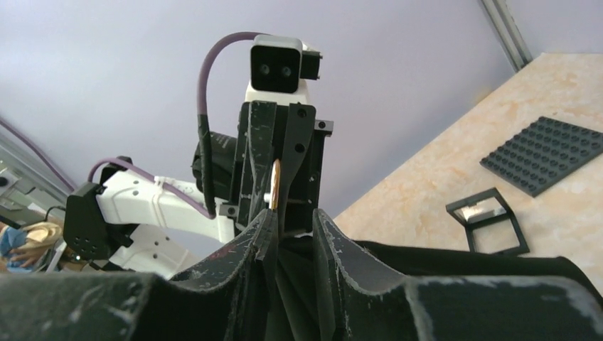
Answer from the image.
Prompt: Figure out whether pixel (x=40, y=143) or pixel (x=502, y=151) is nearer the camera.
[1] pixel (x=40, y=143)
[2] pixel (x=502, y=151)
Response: [2] pixel (x=502, y=151)

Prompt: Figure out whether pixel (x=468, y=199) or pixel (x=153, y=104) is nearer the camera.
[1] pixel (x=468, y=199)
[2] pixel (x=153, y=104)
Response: [1] pixel (x=468, y=199)

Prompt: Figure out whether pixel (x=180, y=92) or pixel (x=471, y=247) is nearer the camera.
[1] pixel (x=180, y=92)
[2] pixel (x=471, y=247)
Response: [2] pixel (x=471, y=247)

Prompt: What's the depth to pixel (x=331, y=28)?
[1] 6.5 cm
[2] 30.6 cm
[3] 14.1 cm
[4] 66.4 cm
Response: [4] 66.4 cm

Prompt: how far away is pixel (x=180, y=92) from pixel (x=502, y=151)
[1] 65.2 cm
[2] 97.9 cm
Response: [1] 65.2 cm

